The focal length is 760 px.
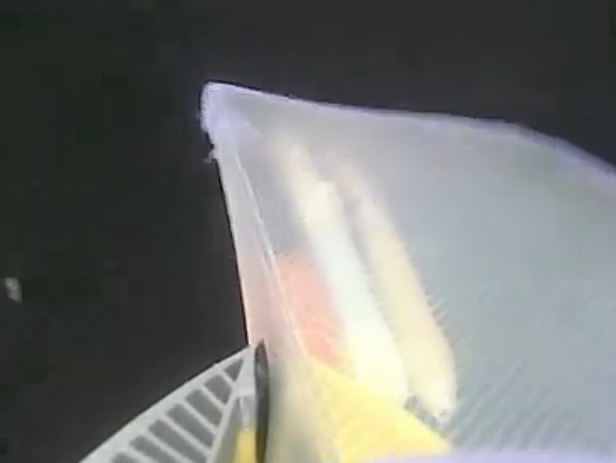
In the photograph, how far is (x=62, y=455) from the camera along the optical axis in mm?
267

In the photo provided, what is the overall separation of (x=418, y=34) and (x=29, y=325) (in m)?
0.174

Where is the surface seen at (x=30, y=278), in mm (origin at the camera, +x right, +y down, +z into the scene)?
(-95, 16, 266)

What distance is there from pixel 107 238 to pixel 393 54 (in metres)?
0.123

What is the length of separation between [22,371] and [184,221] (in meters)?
0.075

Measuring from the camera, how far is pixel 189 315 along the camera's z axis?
27.4 centimetres

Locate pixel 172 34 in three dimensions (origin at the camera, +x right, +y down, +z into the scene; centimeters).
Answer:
(-4.8, -7.0, 27.3)

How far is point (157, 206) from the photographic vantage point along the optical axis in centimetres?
27.1

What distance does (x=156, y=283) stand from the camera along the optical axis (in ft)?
0.892

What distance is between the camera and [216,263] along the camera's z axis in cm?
27.5

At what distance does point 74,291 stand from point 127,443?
172 millimetres

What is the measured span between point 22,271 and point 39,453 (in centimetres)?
6.3

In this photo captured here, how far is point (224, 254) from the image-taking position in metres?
0.275

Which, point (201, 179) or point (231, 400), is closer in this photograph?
point (231, 400)

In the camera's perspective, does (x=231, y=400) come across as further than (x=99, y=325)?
No

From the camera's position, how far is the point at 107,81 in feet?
0.884

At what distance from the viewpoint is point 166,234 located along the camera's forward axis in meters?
0.272

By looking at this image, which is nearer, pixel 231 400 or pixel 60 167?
pixel 231 400

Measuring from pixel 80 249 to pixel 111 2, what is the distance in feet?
0.284

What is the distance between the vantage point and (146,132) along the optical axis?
27.1 centimetres

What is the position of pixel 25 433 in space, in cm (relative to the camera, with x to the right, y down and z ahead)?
(-9.6, 6.9, 26.6)
